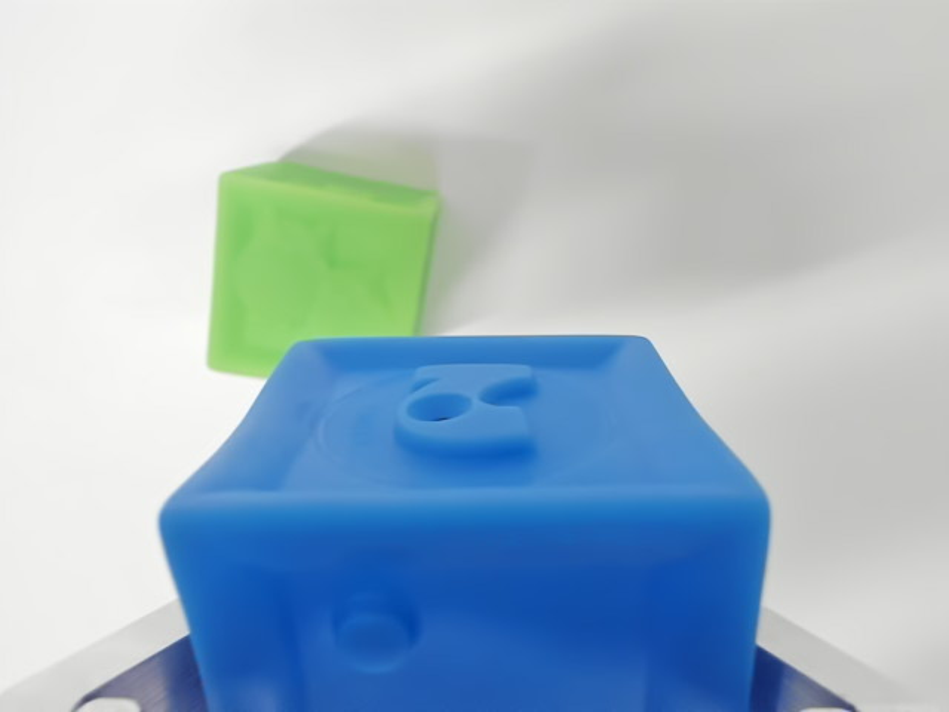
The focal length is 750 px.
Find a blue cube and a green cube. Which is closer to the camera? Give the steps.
Blue cube: at (450, 597), depth ≈ 7.1 cm
Green cube: at (323, 252), depth ≈ 19.9 cm
Compare the depths: 7.1 < 19.9
Closer: blue cube
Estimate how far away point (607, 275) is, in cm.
25.0
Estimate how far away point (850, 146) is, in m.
0.238
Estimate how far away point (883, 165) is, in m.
0.239
